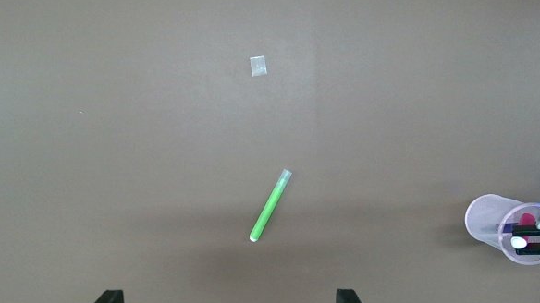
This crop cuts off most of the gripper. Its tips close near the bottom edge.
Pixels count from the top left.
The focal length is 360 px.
What about the green pen at (269, 206), within 18 cm of the jaw tips?
no
